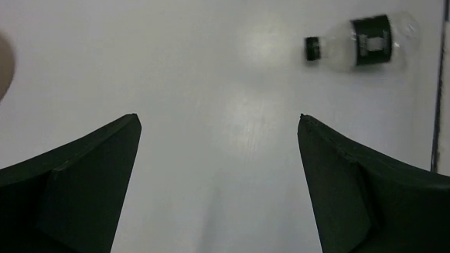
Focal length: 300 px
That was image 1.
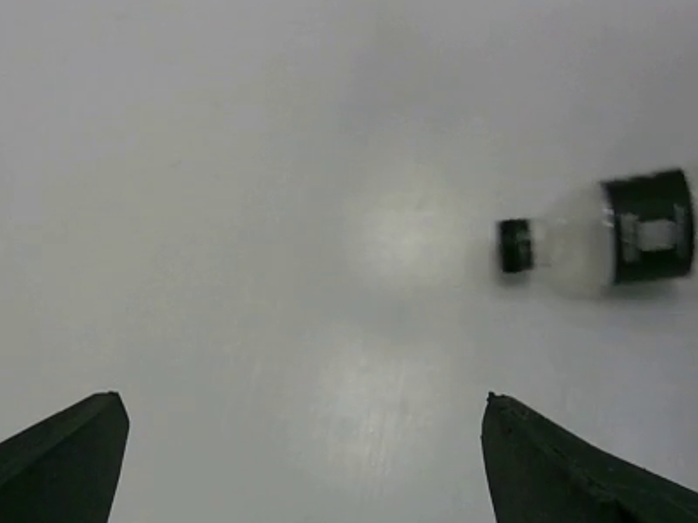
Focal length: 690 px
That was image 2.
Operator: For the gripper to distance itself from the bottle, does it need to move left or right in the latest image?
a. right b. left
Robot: b. left
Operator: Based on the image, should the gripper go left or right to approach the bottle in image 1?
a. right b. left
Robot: a. right
